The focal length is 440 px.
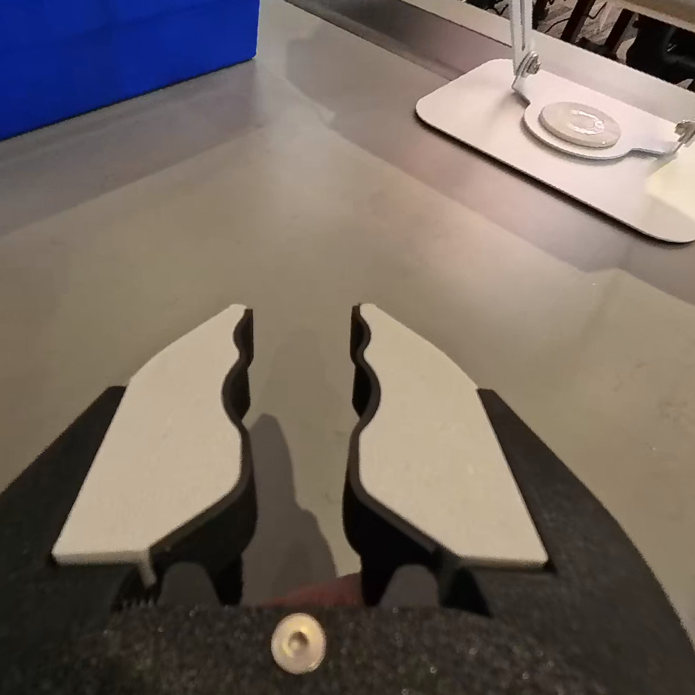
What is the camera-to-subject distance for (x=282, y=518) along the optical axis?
0.171 metres

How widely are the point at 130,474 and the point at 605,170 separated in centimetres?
38.7

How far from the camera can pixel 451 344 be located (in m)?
0.235

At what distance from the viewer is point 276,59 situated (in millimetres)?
393

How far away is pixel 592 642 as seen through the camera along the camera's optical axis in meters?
0.057

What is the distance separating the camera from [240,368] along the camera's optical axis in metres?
0.097

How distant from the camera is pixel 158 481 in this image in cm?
6.9

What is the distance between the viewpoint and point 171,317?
21.7 centimetres

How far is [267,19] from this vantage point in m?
0.439

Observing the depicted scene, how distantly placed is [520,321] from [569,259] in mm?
69

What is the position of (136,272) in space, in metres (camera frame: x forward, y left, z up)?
(0.229, 0.119, 0.041)

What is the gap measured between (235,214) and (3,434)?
0.172 metres

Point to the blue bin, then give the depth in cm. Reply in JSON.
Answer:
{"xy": [37, 31], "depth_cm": 24.8}

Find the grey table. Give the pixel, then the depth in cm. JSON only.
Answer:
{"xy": [65, 301], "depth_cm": 21.2}

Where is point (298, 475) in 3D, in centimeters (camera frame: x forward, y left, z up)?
(18.2, 2.2, -5.4)

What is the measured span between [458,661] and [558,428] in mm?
187
